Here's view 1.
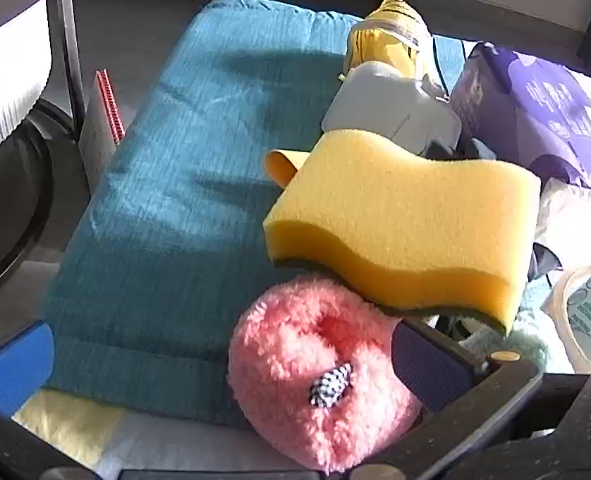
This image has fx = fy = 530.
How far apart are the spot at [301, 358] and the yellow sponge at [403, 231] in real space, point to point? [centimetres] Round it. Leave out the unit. 5
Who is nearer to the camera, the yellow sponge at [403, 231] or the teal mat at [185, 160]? yellow sponge
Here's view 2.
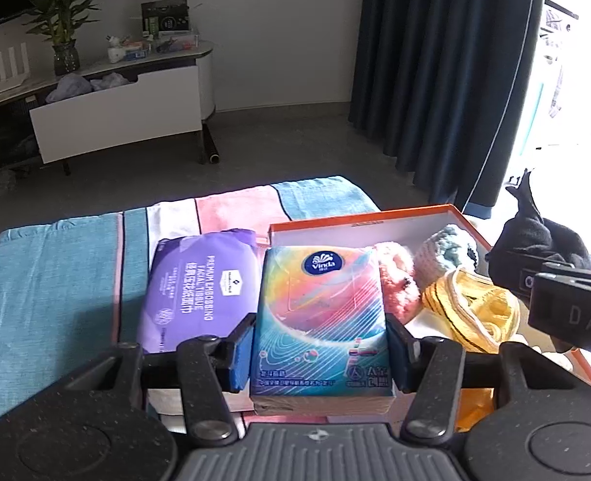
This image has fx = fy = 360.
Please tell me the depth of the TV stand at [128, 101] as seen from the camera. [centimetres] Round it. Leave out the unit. 102
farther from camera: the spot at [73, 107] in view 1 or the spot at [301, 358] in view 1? spot at [73, 107] in view 1
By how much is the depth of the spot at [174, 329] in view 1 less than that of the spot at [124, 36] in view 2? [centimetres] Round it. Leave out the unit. 98
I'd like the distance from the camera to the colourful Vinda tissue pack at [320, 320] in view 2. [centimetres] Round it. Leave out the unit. 13
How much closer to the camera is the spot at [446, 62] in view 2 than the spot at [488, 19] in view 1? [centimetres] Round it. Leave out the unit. 65
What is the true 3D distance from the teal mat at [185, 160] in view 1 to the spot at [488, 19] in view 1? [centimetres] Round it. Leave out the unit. 165
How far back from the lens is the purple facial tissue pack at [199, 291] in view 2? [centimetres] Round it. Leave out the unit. 27
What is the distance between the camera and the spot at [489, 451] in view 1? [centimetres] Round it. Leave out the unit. 7
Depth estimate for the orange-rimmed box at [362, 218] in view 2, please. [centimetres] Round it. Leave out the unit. 39
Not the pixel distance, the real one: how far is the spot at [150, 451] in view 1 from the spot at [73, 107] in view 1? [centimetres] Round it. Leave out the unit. 72
